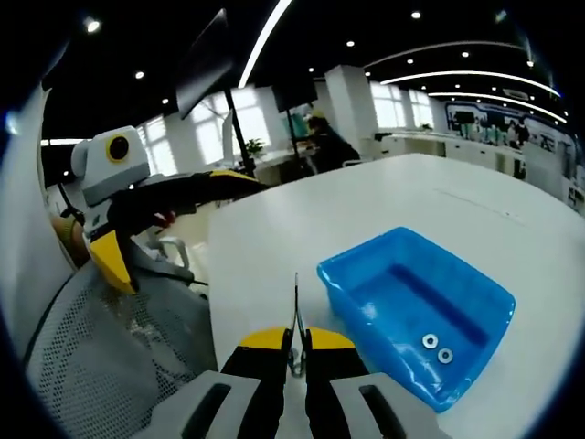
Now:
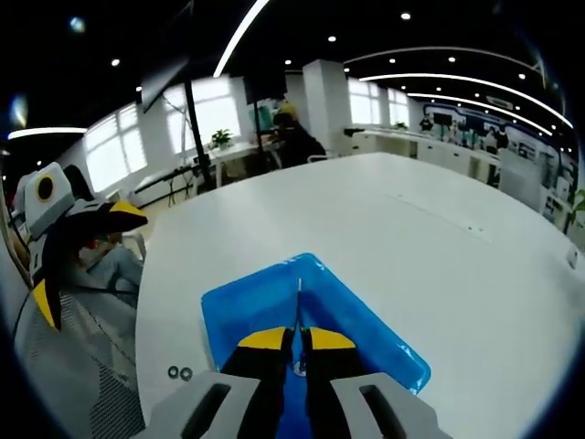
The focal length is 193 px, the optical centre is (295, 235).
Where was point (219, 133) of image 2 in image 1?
[251, 142]
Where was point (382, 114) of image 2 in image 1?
[406, 117]
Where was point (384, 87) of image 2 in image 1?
[405, 89]
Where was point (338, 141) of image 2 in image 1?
[368, 146]
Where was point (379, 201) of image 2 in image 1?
[428, 194]
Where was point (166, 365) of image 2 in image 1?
hidden
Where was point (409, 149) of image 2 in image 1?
[438, 150]
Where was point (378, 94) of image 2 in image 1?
[401, 96]
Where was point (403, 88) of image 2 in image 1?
[423, 88]
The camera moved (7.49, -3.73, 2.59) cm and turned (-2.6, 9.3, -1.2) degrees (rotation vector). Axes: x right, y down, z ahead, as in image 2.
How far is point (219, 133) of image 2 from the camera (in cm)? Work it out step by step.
In image 1: (251, 142)
Lens distortion: too large to triangulate
Depth by eye ≈ 258.8 cm
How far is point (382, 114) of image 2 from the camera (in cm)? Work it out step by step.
In image 1: (406, 117)
Lens distortion: too large to triangulate
Depth by eye ≈ 459.0 cm
